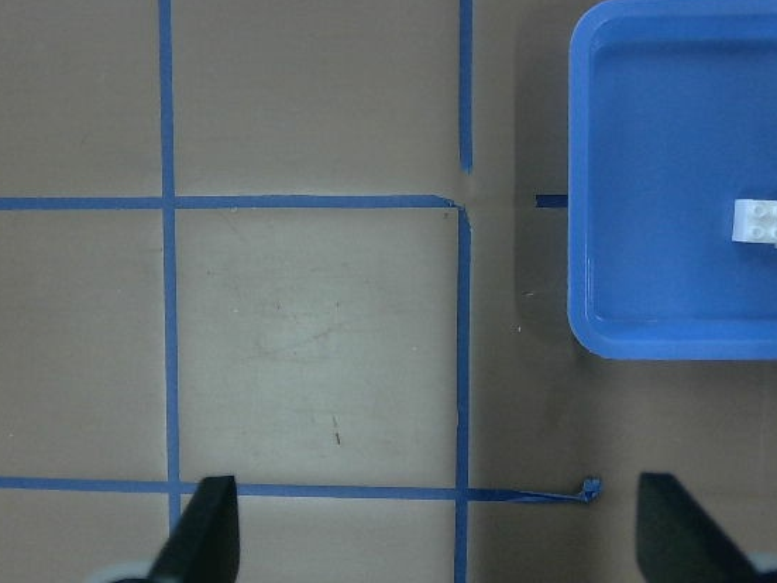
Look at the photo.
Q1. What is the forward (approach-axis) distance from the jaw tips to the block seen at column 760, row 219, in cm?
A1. 33.9 cm

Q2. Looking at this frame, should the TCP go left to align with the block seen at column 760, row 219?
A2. No

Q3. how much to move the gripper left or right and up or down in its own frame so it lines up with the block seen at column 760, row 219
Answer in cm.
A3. Right by 26.3 cm; up by 4.0 cm

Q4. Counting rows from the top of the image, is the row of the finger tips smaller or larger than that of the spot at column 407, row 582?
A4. Smaller

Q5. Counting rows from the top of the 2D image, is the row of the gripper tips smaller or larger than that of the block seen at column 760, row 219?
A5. Larger

